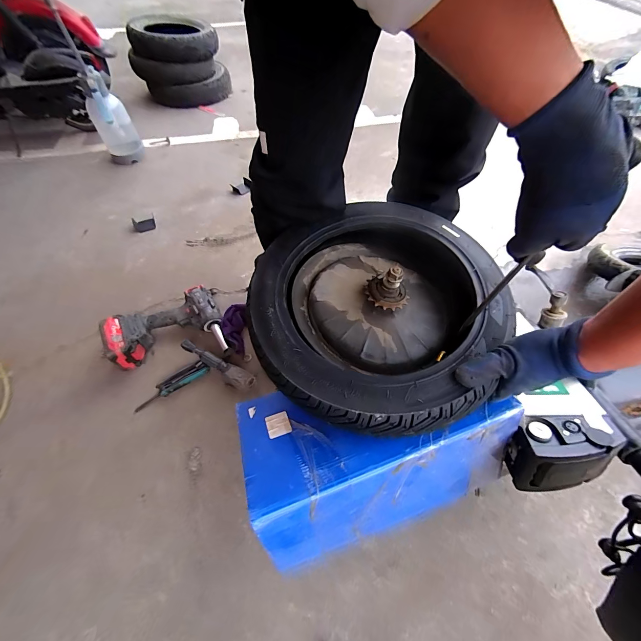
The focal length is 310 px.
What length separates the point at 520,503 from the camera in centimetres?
53.3

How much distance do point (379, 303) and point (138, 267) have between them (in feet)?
2.62

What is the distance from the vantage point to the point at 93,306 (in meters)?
0.83

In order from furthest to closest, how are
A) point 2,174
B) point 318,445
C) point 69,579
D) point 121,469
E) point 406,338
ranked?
1. point 2,174
2. point 121,469
3. point 69,579
4. point 406,338
5. point 318,445

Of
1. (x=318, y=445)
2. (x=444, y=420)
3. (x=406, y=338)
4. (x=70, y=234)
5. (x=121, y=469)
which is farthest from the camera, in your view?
(x=70, y=234)

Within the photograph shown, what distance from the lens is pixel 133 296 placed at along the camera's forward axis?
857 millimetres

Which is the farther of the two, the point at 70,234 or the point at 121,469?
the point at 70,234

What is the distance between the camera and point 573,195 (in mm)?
209

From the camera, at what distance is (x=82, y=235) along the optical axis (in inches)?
38.22

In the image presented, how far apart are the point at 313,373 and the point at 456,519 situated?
0.42m

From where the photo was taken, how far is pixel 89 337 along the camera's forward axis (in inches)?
30.17

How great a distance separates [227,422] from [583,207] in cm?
64.8

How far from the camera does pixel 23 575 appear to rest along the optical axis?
0.49 meters

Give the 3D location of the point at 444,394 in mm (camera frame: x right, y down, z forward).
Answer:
(135, 80, 325)

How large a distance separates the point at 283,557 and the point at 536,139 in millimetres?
481

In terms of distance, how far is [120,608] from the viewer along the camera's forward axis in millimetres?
468

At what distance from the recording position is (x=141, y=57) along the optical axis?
128.0cm

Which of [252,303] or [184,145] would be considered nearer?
[252,303]

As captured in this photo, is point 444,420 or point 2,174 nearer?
point 444,420

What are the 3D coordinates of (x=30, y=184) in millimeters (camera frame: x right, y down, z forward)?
(-948, -447, 1062)

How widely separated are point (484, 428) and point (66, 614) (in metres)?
0.65

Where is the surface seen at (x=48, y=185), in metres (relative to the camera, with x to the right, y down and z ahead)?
(-0.894, -0.444, 1.063)

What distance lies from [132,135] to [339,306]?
118.4 centimetres
